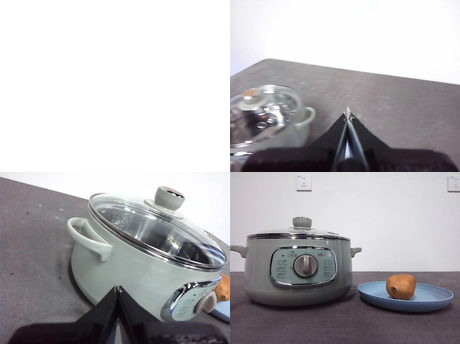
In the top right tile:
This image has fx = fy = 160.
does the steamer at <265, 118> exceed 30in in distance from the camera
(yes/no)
no
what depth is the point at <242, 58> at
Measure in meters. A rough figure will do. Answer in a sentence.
From where the picture was taken, the point at <242, 58> is about 1.19m away.
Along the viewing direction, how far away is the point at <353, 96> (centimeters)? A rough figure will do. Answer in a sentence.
The z-distance from the camera to the point at <353, 96> is 69cm.
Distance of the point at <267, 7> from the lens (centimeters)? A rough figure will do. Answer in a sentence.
The distance between the lens and the point at <267, 7> is 89cm.
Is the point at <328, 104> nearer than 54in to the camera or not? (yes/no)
yes
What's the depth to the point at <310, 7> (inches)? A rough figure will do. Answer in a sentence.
Along the camera's viewing axis, the point at <310, 7> is 32in out.
